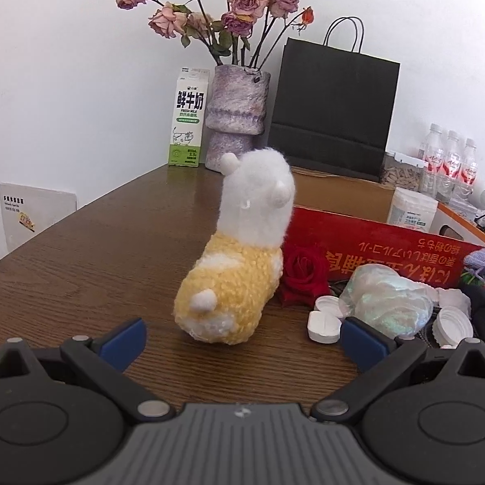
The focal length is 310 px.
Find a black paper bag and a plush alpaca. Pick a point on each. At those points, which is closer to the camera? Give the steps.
Black paper bag: at (333, 108), depth: about 57.0 cm
Plush alpaca: at (222, 298), depth: about 16.5 cm
Depths: 16.5 < 57.0
Closer: plush alpaca
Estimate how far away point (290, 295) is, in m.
0.241
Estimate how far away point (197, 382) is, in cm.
16.5
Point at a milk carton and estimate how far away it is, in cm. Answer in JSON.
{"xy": [190, 101], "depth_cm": 61.6}
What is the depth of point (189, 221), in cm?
38.2
